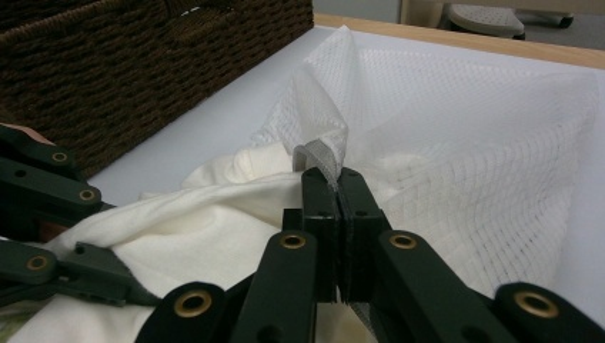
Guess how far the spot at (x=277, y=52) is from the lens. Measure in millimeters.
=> 406 millimeters.
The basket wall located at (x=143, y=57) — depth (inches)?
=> Depth: 10.7 inches.
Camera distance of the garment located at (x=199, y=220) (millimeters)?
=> The camera is 125 millimeters from the garment located at (x=199, y=220).
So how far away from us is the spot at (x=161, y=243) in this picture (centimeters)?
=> I'd say 11.4 centimeters.
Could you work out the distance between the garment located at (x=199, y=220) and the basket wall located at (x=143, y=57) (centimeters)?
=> My estimate is 21.3 centimeters.
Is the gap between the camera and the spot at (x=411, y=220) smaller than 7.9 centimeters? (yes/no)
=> No.
